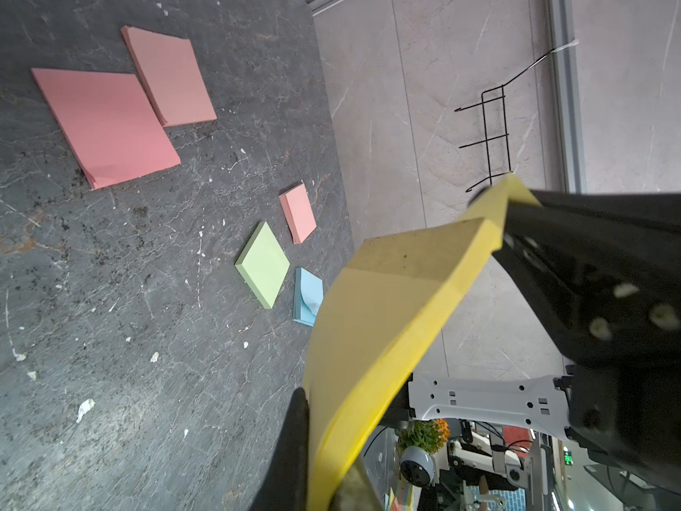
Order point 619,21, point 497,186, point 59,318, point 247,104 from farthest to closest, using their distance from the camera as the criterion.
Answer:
point 619,21 → point 247,104 → point 59,318 → point 497,186

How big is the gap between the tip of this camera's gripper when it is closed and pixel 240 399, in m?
0.254

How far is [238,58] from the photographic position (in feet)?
1.199

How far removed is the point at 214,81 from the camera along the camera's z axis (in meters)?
0.317

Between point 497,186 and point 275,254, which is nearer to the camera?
point 497,186

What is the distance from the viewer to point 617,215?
0.286 ft

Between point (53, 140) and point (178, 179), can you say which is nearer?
point (53, 140)

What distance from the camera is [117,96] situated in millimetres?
206

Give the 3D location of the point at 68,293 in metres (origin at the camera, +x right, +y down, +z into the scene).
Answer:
(-0.176, 0.023, 0.171)

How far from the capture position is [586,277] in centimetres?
10.9

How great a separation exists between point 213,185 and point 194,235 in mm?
61

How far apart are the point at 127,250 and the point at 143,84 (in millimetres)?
139

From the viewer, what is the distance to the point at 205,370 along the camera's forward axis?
26.8 centimetres

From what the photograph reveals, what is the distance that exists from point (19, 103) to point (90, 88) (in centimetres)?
4.7

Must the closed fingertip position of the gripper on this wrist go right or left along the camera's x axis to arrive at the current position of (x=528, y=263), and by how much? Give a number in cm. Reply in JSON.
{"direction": "right", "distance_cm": 7.7}

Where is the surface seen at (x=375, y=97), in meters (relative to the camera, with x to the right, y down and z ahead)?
(0.084, -0.373, 0.714)

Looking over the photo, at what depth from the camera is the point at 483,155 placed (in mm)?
672

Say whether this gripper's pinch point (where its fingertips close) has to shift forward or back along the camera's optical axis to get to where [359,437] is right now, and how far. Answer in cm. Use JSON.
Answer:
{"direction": "back", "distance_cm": 3.5}

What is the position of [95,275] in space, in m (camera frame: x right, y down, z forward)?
(-0.172, 0.013, 0.187)

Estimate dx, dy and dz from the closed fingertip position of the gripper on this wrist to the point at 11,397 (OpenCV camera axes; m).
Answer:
(-0.172, 0.026, 0.047)

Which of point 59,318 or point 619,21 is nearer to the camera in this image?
point 59,318

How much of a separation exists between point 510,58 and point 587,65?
13.2 centimetres

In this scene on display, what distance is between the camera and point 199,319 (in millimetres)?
266

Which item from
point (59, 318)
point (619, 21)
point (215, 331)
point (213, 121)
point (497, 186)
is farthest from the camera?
point (619, 21)

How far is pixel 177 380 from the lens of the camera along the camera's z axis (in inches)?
9.41

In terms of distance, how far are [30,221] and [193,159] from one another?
14.6cm

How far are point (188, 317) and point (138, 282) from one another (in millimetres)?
56
